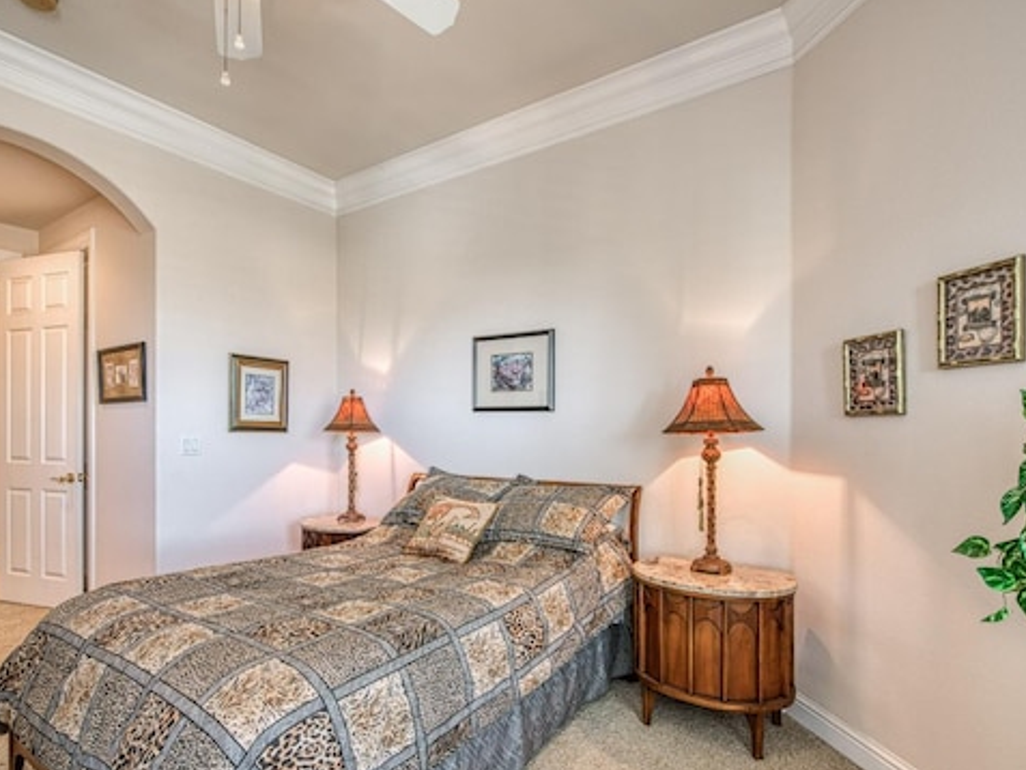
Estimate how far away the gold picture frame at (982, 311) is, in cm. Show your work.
Endpoints: (983, 264), (982, 366)
Actual size: about 29.5 cm
Apparent size = sqrt((983 - 982)^2 + (366 - 264)^2) = 102 px
Focal length: about 560 px
Depth = focal length * actual size / apparent size = 560 * 29.5 / 102 = 162.0 cm
